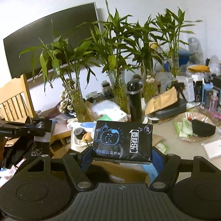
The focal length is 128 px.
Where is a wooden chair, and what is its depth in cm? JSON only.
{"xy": [13, 100], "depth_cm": 64.1}
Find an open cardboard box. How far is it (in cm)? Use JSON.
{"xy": [117, 170], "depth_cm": 30.1}
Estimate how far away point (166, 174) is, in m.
0.067
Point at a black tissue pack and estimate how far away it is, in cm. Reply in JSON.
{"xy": [122, 139], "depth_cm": 12.8}
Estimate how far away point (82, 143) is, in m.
0.643
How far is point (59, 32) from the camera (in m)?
0.838
